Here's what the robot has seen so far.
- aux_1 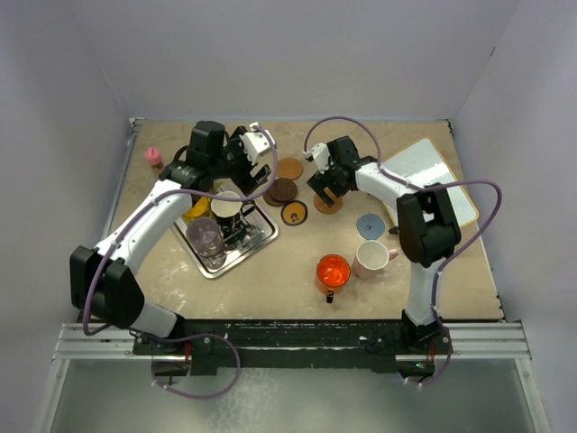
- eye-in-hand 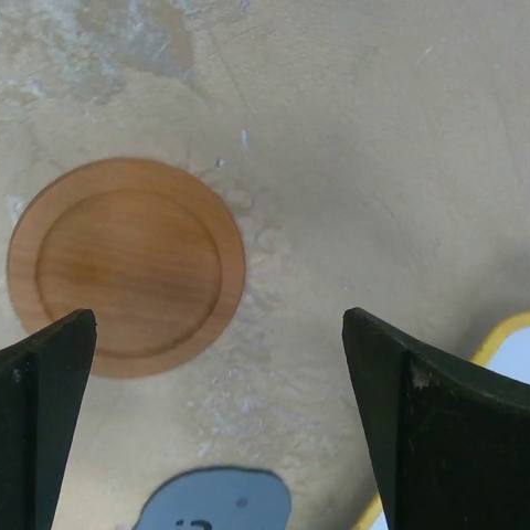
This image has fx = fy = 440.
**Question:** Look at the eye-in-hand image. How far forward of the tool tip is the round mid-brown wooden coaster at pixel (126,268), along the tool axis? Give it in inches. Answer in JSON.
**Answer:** {"value_in": 0.9}

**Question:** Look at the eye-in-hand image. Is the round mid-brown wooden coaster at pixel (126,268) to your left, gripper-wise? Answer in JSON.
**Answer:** {"value": true}

